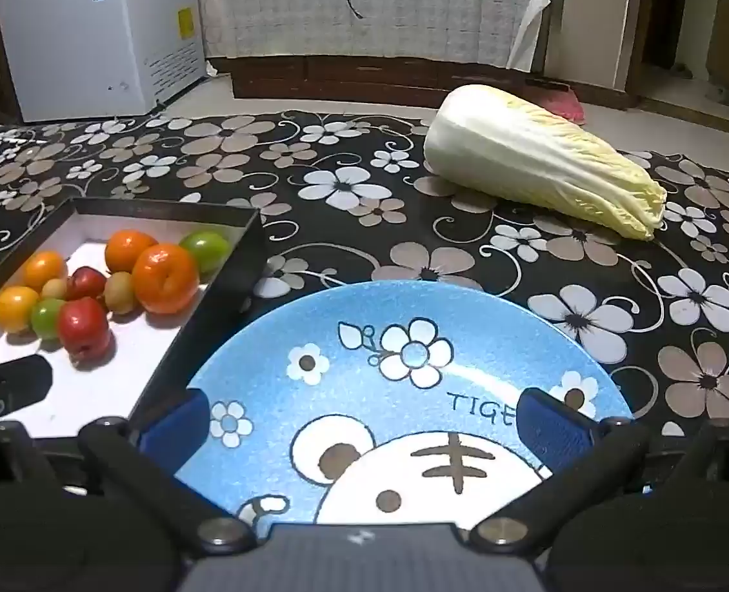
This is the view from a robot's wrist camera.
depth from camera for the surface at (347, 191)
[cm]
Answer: Somewhere near 39.4 cm.
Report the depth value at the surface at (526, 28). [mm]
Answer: Looks like 1379 mm.
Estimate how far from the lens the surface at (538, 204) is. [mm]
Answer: 365 mm from the camera.
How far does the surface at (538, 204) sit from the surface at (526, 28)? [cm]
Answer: That's roughly 137.2 cm.
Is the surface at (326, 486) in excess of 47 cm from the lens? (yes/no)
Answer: No
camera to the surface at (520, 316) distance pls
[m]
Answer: Looks like 0.238 m.
